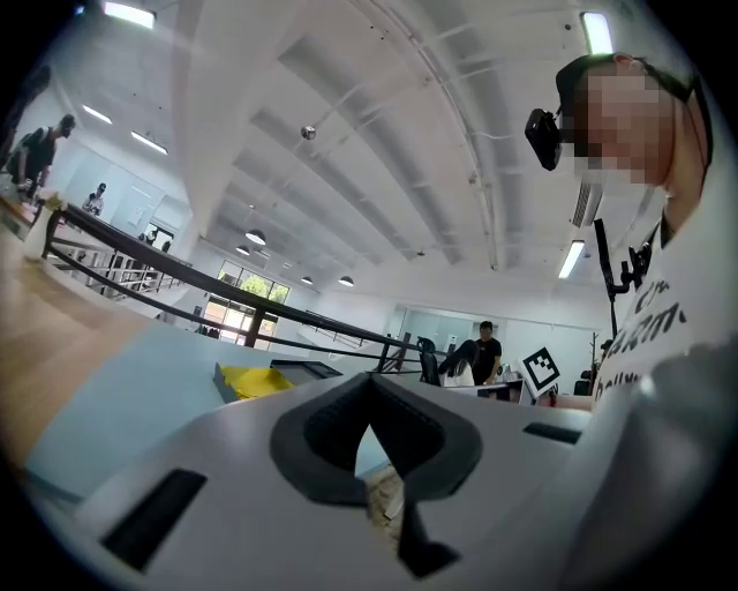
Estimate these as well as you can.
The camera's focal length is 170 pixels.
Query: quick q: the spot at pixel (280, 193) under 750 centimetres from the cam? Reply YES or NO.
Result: YES
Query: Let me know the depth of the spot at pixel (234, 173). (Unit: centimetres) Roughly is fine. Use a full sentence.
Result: From the lens, the spot at pixel (234, 173) is about 323 centimetres away.
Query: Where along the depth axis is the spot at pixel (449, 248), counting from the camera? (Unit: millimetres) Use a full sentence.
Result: From the viewpoint of this photo, the spot at pixel (449, 248) is 4381 millimetres away.
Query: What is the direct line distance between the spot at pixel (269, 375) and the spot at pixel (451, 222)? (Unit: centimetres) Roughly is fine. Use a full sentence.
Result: distance from the spot at pixel (269, 375) to the spot at pixel (451, 222) is roughly 403 centimetres
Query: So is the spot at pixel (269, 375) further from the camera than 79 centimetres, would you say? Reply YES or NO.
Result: NO
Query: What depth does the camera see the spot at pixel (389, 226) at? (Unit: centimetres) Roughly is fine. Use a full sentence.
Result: The z-distance from the camera to the spot at pixel (389, 226) is 451 centimetres.
